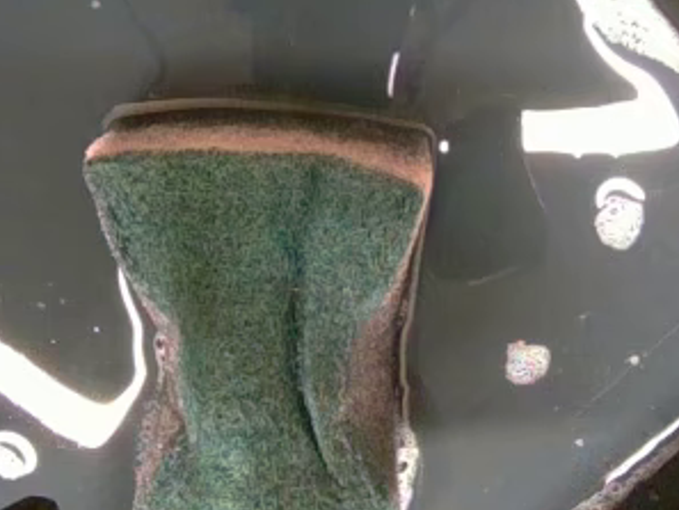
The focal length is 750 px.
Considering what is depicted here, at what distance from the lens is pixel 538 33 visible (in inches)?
5.01

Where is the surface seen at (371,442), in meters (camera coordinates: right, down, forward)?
(0.006, 0.032, 0.127)

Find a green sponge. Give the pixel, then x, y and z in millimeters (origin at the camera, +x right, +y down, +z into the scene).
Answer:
[268,367], at (-11, 18, 119)

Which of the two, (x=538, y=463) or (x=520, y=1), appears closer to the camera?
(x=520, y=1)

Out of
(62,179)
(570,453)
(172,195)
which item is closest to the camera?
(172,195)

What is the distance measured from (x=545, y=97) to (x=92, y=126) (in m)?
0.079

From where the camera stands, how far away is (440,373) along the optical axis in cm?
15.0

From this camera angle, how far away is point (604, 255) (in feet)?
0.464

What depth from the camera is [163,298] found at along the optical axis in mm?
118

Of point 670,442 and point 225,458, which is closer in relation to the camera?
point 225,458

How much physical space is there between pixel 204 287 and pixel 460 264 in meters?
0.051

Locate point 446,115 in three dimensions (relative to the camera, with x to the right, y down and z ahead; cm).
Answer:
(1.9, -2.5, 13.2)

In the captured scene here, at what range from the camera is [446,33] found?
0.127 m

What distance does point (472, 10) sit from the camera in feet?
0.413

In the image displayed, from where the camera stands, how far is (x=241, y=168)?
0.110m

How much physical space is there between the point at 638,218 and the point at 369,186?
0.199 ft

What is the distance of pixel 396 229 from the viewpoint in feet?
0.369

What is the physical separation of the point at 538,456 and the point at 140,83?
4.29 inches
